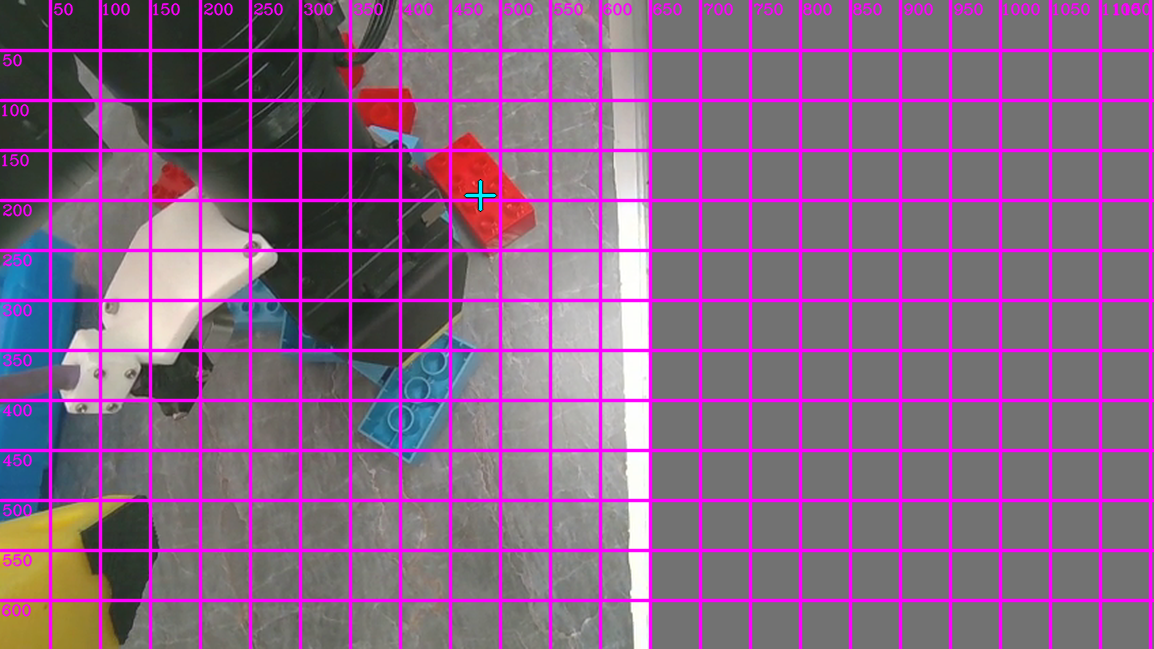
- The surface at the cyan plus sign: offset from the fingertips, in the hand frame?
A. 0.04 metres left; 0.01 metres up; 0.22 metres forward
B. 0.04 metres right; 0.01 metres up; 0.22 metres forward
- B
